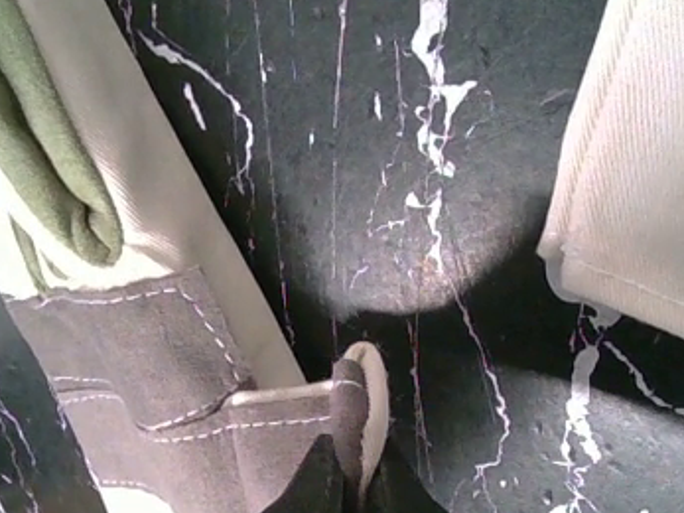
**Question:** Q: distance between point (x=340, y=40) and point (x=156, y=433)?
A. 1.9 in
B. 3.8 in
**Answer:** B.

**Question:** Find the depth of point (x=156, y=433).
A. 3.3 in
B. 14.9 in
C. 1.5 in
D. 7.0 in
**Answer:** D.

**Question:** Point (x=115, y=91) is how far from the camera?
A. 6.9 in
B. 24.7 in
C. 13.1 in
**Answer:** A.

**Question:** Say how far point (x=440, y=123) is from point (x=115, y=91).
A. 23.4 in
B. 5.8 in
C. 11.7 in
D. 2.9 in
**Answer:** D.

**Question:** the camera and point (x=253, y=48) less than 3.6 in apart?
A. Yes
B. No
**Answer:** B.

